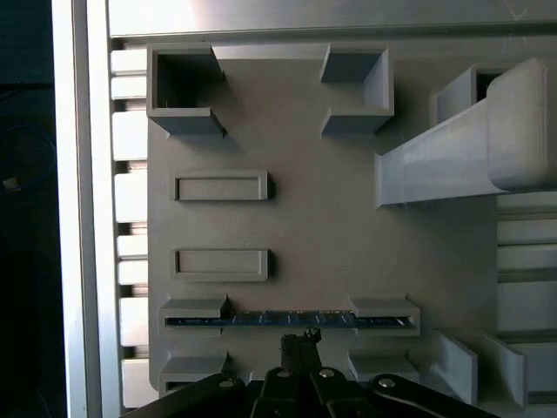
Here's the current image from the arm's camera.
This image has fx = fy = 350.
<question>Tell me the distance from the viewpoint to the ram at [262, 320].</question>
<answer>approximately 19.5 centimeters</answer>
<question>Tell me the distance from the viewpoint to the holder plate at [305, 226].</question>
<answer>approximately 21.3 centimeters</answer>
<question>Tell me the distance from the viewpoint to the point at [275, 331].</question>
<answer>approximately 21.3 centimeters</answer>
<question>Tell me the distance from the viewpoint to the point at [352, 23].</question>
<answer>approximately 21.9 centimeters</answer>
